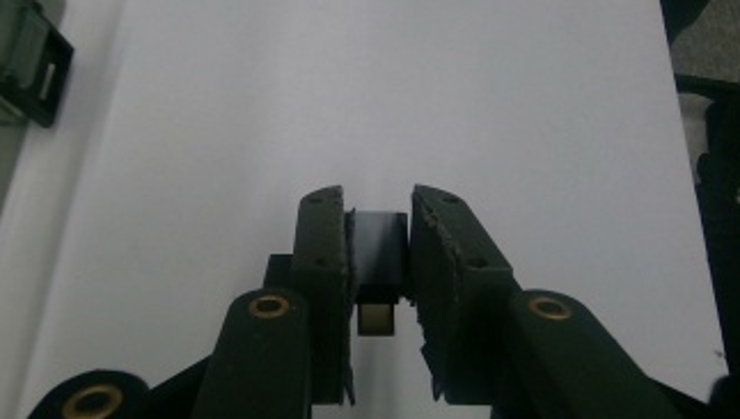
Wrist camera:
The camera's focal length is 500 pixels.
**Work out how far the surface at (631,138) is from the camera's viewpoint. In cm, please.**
approximately 16.0 centimetres

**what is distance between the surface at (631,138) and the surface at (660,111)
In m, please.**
approximately 0.015 metres

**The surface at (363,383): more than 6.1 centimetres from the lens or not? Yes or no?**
yes

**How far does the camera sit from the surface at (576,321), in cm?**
approximately 6.9 centimetres

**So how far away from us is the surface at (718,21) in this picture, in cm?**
approximately 108.6 centimetres

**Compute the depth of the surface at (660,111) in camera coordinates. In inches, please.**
approximately 6.4 inches

